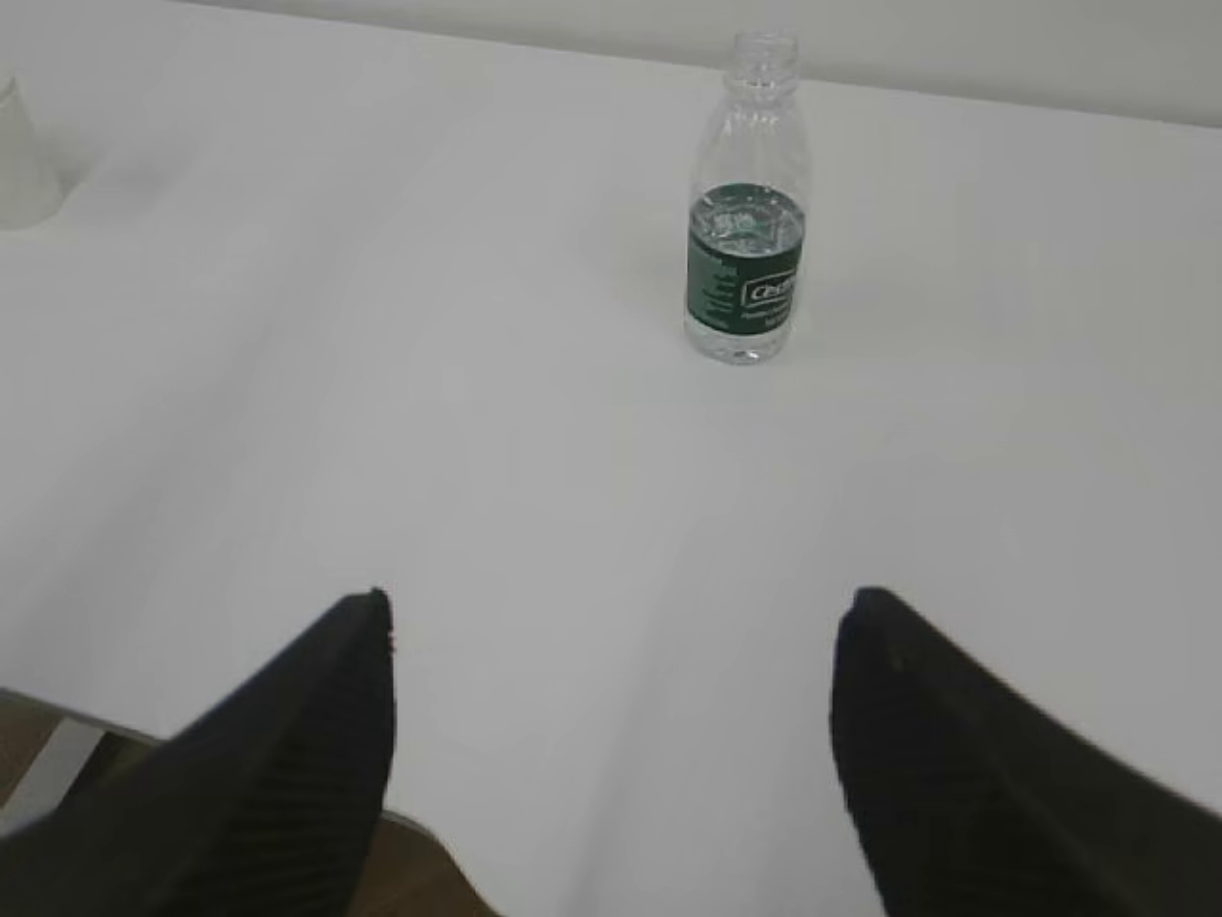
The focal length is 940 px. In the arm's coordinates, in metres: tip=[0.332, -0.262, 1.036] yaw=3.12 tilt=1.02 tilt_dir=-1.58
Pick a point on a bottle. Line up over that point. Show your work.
Bottle: at (745, 203)
Going straight down, the gripper lands at: (613, 910)
Offset right in the picture ≈ 0.069 m
Offset up in the picture ≈ 0.288 m
Picture right, in the arm's axes = (cos(yaw), sin(yaw)) = (cos(3.12), sin(3.12)) = (-1.000, 0.022)
Picture up, in the arm's axes = (-sin(yaw), cos(yaw)) = (-0.022, -1.000)
Move = offset right * picture right + offset up * picture up = 0.069 * (-1.000, 0.022) + 0.288 * (-0.022, -1.000) = (-0.075, -0.286) m
New position = tip + move = (0.332, -0.262) + (-0.075, -0.286) = (0.257, -0.548) m
Distance to move = sqrt((-0.075)^2 + (-0.286)^2) = 0.296 m
Lined up before moving (within 0.02 m)? 0.296 >= 0.02, so no
